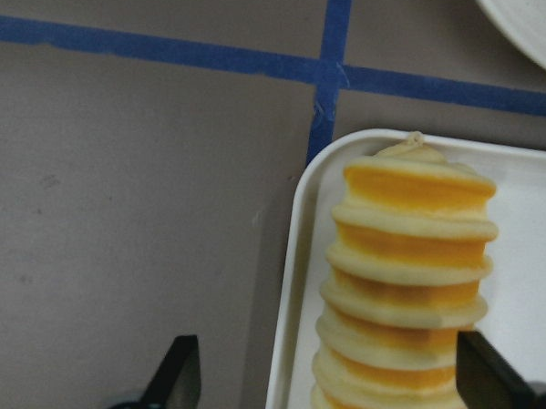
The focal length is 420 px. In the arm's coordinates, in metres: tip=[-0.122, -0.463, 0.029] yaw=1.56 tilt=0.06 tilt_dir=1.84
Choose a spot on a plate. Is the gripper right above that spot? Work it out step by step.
Plate: at (535, 7)
Spot straight below the gripper: (323, 336)
Error right in the picture: about 0.093 m
Error up in the picture: about 0.129 m
Picture right, in the arm's axes = (cos(yaw), sin(yaw)) = (cos(1.56), sin(1.56)) = (0.011, 1.000)
Picture up, in the arm's axes = (-sin(yaw), cos(yaw)) = (-1.000, 0.011)
Move = error right * picture right + error up * picture up = 0.093 * (0.011, 1.000) + 0.129 * (-1.000, 0.011) = (-0.128, 0.094) m
Goal = tip + move = (-0.122, -0.463) + (-0.128, 0.094) = (-0.250, -0.369) m
Length of the move = sqrt((-0.128)^2 + 0.094^2) = 0.159 m
Lined up (within 0.02 m)? 0.159 >= 0.02, so no
